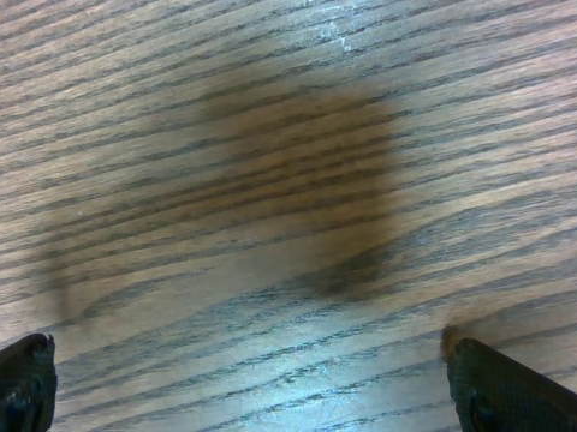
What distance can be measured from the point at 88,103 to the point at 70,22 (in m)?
0.018

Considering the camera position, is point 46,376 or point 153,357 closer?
point 46,376

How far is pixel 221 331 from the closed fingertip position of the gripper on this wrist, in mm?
14

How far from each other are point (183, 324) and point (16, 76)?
74 millimetres

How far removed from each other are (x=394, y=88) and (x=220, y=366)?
8.3cm

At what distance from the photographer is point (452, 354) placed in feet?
0.329

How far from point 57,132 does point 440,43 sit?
9.1 cm

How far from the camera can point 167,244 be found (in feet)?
0.319

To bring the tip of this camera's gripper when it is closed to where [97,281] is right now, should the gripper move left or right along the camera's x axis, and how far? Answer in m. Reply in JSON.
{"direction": "left", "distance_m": 0.044}

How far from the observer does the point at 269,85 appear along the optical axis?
0.088m

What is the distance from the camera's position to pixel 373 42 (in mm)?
86

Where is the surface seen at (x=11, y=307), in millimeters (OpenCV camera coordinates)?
(-77, 26, 102)

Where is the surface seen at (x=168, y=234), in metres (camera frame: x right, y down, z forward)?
(-0.030, 0.005, 0.097)

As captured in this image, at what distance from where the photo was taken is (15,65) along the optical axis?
0.087m

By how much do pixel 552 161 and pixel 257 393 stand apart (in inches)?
3.64

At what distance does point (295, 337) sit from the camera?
0.336 feet

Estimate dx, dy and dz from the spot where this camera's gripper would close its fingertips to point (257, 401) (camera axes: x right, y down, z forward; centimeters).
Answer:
(-0.2, 1.7, 1.3)

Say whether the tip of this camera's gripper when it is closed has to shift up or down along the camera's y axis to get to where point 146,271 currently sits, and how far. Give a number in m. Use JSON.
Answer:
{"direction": "up", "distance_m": 0.020}

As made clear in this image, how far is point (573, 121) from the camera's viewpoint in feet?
0.291

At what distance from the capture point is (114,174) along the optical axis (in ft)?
0.306

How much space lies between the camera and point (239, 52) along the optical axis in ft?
0.283

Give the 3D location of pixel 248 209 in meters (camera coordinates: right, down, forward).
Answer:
(-0.010, -0.002, 0.095)
